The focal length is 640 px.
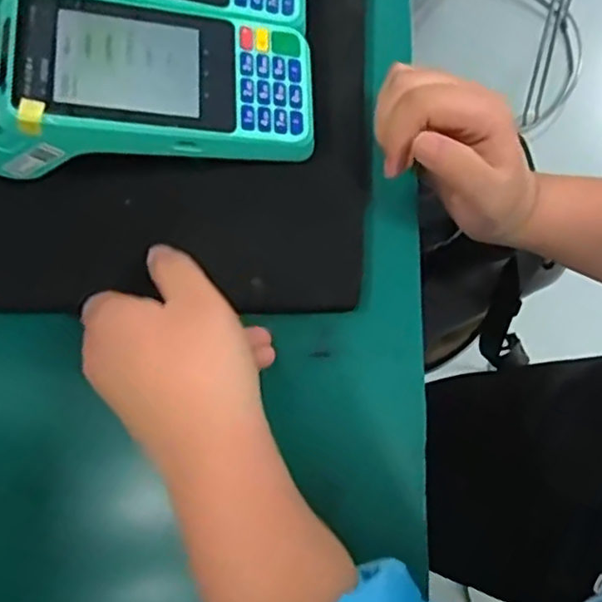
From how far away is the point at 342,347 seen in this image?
1.150 ft

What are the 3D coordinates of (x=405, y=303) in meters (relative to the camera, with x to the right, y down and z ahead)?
(0.060, 0.003, 0.352)

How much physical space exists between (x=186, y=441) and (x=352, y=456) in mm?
101

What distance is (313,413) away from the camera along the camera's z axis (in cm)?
34.2

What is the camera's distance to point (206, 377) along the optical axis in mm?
283

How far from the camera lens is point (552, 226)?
14.34 inches

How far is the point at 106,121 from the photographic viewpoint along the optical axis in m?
0.35

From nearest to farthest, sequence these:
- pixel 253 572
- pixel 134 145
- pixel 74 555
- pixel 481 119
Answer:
pixel 253 572 < pixel 481 119 < pixel 134 145 < pixel 74 555

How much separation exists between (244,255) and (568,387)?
296mm

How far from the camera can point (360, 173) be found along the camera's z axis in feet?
1.19

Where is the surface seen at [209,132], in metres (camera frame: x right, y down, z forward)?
(-0.043, -0.084, 0.353)

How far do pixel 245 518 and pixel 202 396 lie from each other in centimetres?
5.5

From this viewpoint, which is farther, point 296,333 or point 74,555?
point 74,555

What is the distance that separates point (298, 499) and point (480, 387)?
32.5cm

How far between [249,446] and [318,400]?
0.261ft

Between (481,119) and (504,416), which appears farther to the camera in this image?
(504,416)

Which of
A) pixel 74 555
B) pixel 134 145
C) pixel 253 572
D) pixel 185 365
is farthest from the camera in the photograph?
pixel 74 555

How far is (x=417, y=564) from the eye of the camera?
1.001ft

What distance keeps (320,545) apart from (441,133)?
0.20 m

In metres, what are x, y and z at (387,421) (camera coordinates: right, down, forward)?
(0.048, 0.067, 0.340)

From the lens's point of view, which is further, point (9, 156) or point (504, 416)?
point (504, 416)

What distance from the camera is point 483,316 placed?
63.7 cm

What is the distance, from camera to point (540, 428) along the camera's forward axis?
479mm
